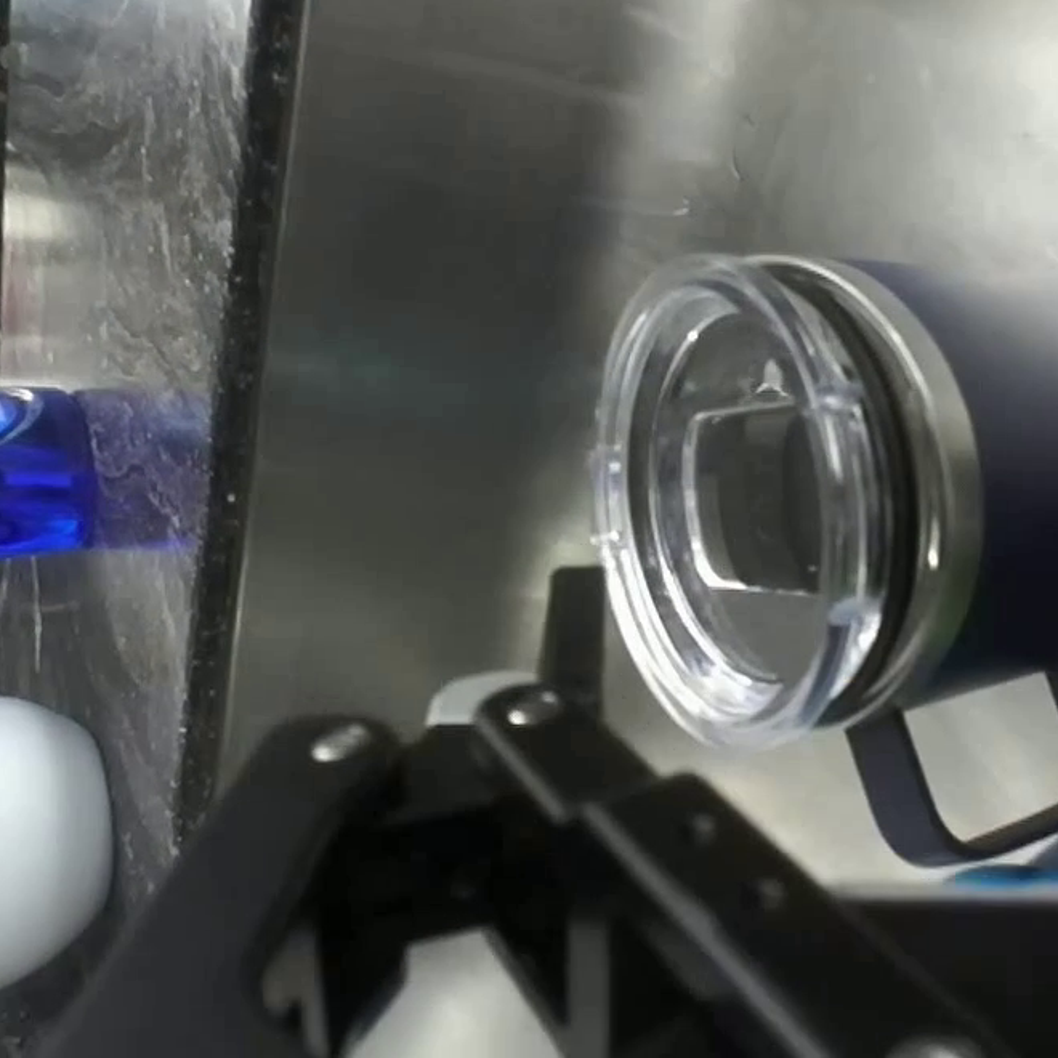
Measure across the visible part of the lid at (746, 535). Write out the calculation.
Physical span: about 8.6 cm
Edge pixels: (707, 258), (776, 742)
Span in pixels = sqrt((776 - 707)^2 + (742 - 258)^2) = 489 px
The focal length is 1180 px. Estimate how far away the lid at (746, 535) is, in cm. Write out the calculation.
Depth = focal length * physical span / span in pixels = 1180 * 8.6 / 489 = 20.8 cm
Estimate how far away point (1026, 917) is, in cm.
9.3
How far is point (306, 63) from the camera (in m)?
0.32
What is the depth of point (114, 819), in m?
0.47
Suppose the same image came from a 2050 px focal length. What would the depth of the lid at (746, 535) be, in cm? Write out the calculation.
Depth = focal length * physical span / span in pixels = 2050 * 8.6 / 489 = 36.1 cm
